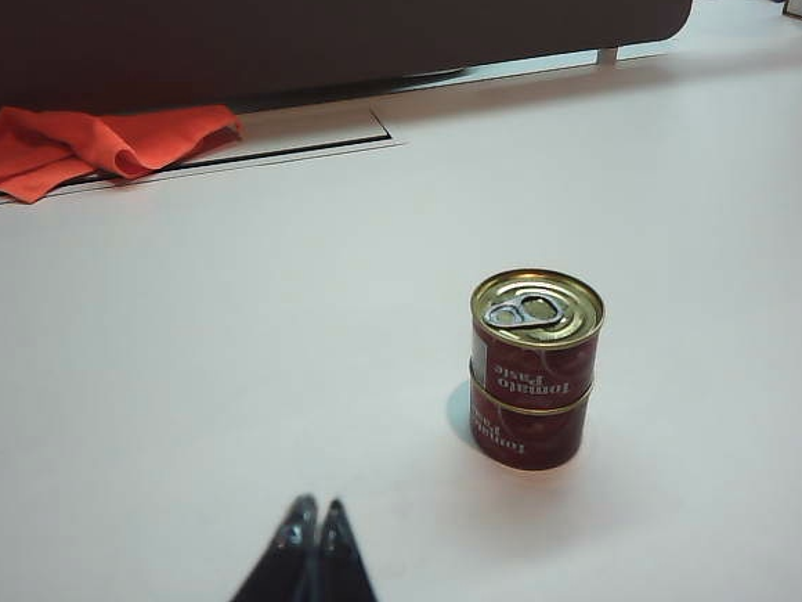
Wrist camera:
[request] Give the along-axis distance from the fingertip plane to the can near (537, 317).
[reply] Looks like 15.0 cm.
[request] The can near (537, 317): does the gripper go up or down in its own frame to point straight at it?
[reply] Move down.
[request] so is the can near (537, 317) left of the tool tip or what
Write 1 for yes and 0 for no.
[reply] 0
